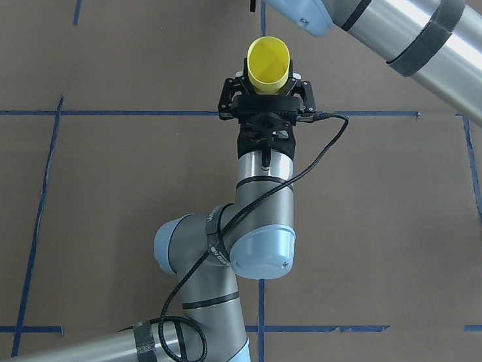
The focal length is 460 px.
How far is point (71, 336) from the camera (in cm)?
75.0
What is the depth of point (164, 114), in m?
0.90
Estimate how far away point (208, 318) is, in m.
0.57
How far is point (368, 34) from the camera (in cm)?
38.9
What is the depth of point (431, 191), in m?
0.85
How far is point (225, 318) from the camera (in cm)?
57.1
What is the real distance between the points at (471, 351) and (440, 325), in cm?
5.9
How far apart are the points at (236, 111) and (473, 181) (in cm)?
52.2
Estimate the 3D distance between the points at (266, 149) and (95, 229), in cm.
41.7
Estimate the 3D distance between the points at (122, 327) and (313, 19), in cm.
61.0
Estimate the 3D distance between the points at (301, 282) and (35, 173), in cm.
53.2
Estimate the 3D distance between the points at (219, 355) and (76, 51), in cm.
69.5
